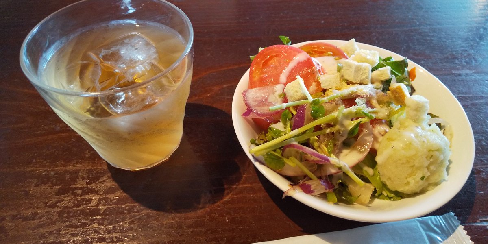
the mashed potato scoop how wide -> 38 millimeters.
the white bowl @ (378, 205) how wide -> 125 millimeters.
The white bowl @ (378, 205) — depth? -> 191 millimeters.
Which is farther from the spot the photo was taken from, the tomato slice @ (283, 68) or the red onion slice @ (311, 187)? -> The tomato slice.
